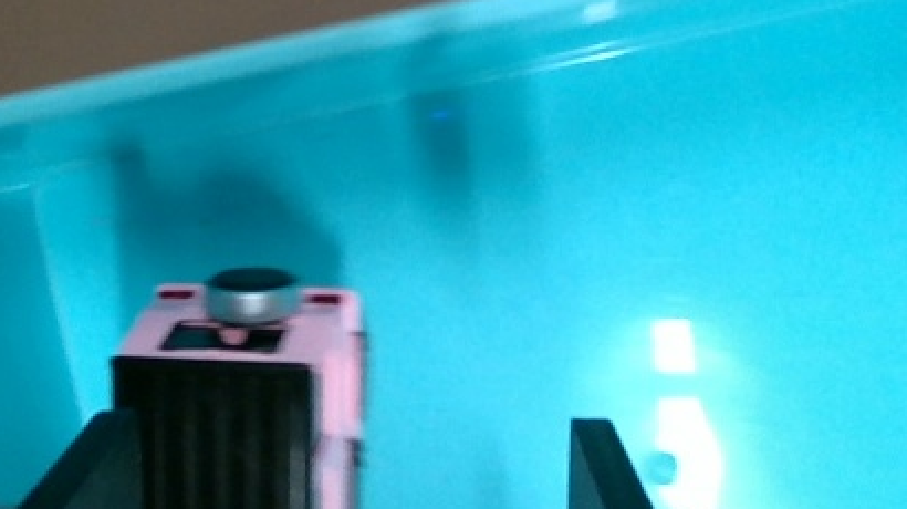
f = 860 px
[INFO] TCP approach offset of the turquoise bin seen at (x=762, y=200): 5 cm
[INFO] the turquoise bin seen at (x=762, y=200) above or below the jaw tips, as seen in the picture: Above
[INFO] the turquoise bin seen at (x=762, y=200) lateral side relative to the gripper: Right
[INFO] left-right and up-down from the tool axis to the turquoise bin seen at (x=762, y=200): Right by 10 cm, then up by 4 cm
